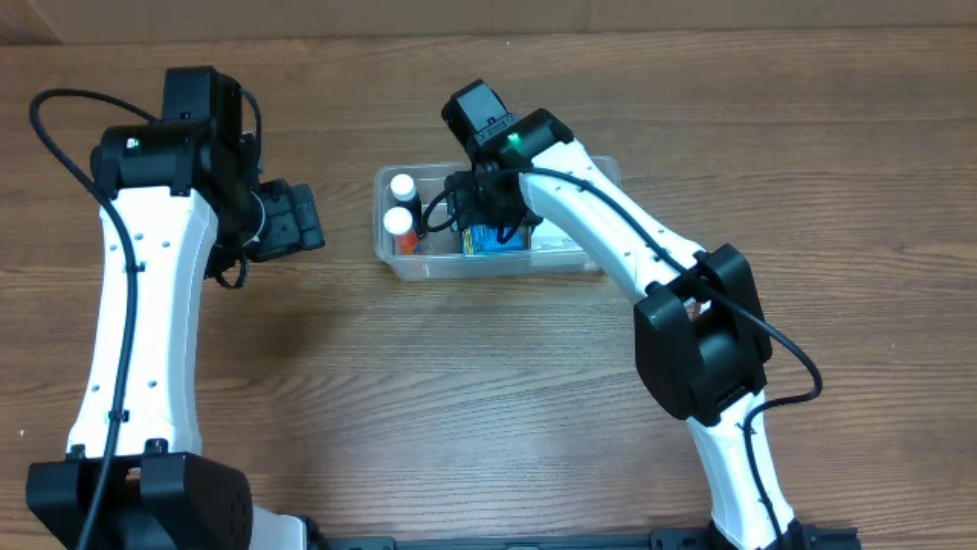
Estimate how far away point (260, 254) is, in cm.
65.5
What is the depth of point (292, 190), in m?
0.691
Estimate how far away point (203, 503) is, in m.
0.413
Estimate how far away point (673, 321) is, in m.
0.507
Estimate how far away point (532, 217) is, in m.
0.822
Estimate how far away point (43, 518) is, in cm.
39.5
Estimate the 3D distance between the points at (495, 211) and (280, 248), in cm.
24.5
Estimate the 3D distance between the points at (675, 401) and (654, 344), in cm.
6.0
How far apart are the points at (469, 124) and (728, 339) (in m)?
0.336
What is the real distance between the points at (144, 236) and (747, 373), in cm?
45.6
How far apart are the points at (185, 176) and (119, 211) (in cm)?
4.7
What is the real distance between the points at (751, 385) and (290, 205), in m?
0.440
